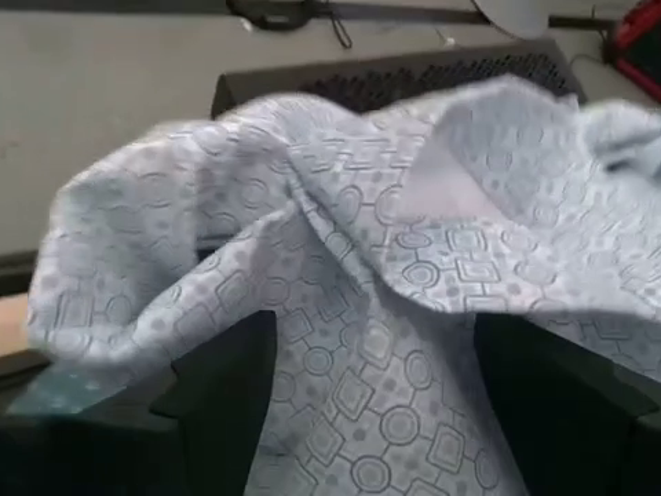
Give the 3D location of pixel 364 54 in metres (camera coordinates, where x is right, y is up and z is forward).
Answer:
(0.102, 0.578, 1.333)

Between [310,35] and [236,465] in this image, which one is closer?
[236,465]

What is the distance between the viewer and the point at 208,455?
65 mm

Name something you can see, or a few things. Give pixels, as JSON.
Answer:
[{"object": "light blue patterned garment", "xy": [405, 262]}]

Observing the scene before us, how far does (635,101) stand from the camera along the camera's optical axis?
1.756 metres

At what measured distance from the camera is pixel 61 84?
3.282 feet

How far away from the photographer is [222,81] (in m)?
0.476

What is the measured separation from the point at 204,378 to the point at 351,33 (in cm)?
143.6

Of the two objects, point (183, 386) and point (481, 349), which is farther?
point (481, 349)

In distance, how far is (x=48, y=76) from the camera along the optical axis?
997 mm

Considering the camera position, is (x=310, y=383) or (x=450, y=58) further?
(x=450, y=58)

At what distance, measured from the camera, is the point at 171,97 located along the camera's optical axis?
108.6 cm

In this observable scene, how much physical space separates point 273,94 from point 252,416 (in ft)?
1.478

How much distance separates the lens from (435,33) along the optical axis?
1477 millimetres

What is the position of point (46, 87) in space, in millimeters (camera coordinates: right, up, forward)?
(-624, 352, 987)

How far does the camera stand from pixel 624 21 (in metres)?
1.692

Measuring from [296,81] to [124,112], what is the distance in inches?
27.36

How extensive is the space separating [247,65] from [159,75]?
22.9 cm
